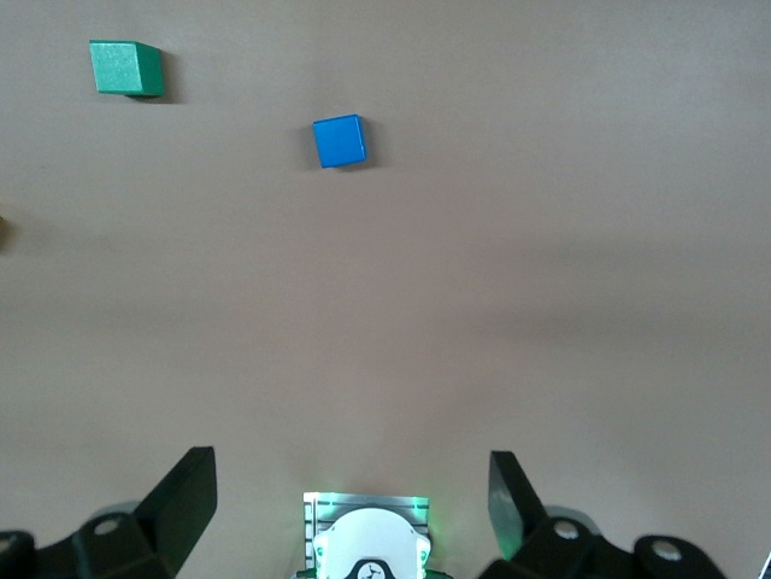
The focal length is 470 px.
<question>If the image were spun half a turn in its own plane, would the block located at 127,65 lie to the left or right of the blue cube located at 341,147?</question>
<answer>right</answer>
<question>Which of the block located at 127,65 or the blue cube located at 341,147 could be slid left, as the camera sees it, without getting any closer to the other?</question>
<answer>the block</answer>
